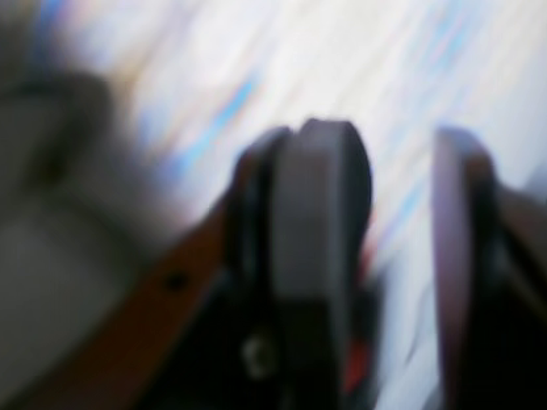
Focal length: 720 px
depth of the spot at (450, 63): 36.2 cm
how much farther the spot at (480, 101) is than the spot at (155, 191): 14.7 cm
the spot at (428, 296) depth (from camera): 42.8 cm
camera range to the spot at (429, 270): 42.1 cm
more distant: the spot at (287, 34) or the spot at (113, 101): the spot at (287, 34)
